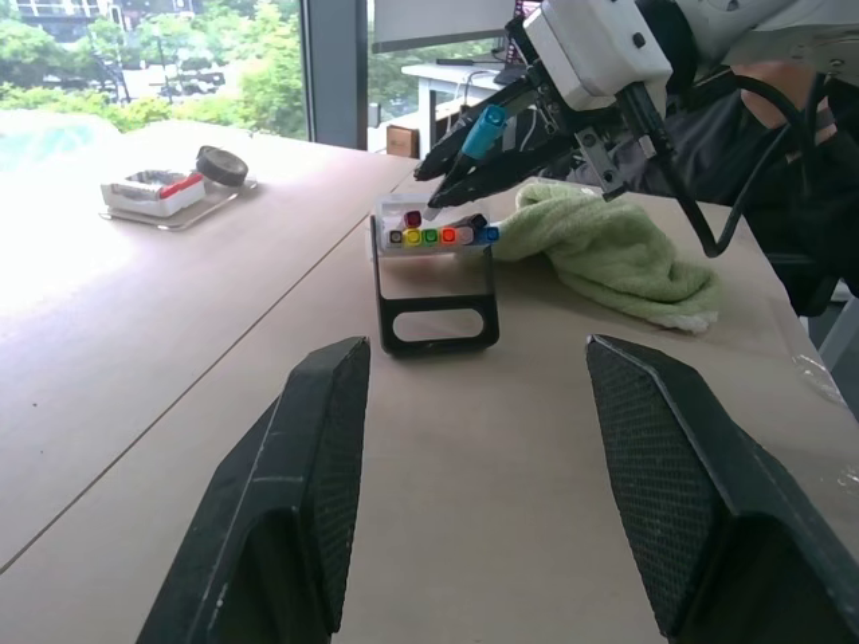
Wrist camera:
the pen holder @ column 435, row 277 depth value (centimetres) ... 41.1
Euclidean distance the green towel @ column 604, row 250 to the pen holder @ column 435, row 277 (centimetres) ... 12.8
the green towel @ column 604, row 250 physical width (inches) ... 3.0
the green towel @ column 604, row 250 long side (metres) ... 0.162
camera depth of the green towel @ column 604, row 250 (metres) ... 0.396
